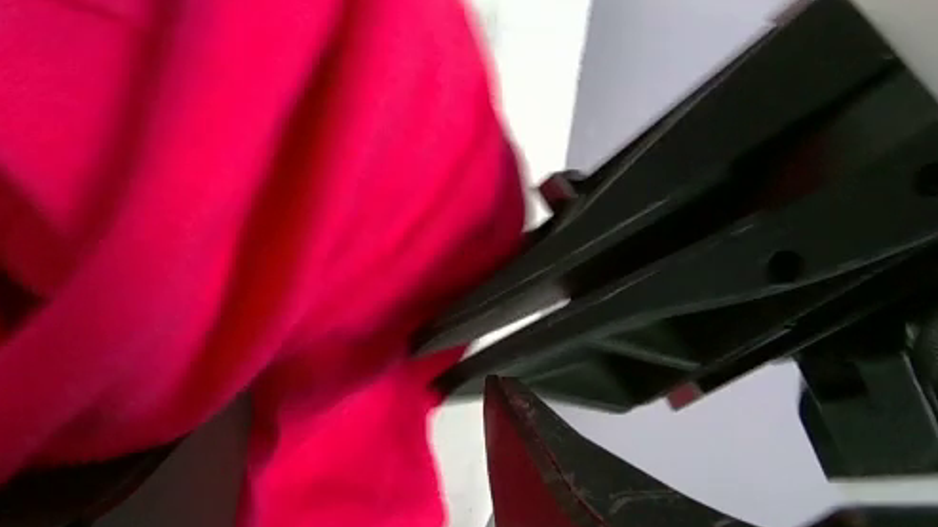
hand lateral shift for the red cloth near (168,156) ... left: 0.9 in
